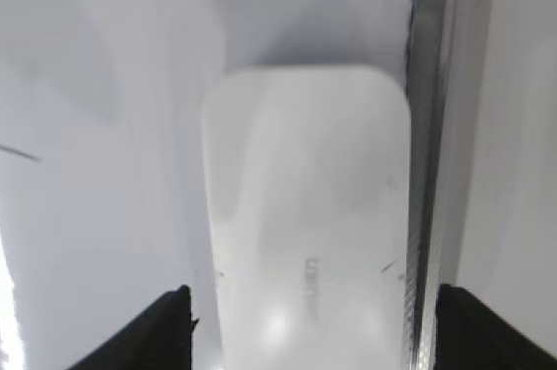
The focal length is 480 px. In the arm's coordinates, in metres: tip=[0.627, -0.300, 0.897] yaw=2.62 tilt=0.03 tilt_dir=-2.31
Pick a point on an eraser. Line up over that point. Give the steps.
Eraser: at (306, 247)
Where the gripper would land: (310, 264)
Gap right in the image ≈ -0.002 m
Gap up in the image ≈ 0.005 m
Image right, in the arm's axes = (cos(yaw), sin(yaw)) = (cos(2.62), sin(2.62)) = (-0.867, 0.498)
Image up, in the arm's axes = (-sin(yaw), cos(yaw)) = (-0.498, -0.867)
Move = gap right × image right + gap up × image up = -0.002 × (-0.867, 0.498) + 0.005 × (-0.498, -0.867) = (-0.001, -0.005) m
Target = tip + move = (0.627, -0.300) + (-0.001, -0.005) = (0.626, -0.305) m
Length of the move = √((-0.001)² + (-0.005)²) = 0.005 m
Lined up to begin with (within 0.02 m)? 0.005 < 0.02, so yes
